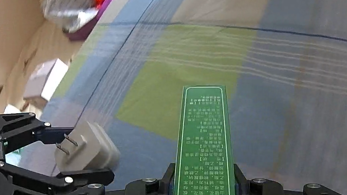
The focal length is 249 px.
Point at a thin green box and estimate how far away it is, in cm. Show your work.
Position in the image: (206, 159)
Edges: (176, 161), (233, 162)
Size in the image = sqrt((233 - 176)^2 + (162 - 161)^2) = 57 px
Actual size ≈ 2.7 cm
Depth = focal length * actual size / size in the image = 249 * 2.7 / 57 = 11.8 cm
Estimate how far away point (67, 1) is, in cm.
96.6
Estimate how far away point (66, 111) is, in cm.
36.5
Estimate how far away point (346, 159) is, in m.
0.194
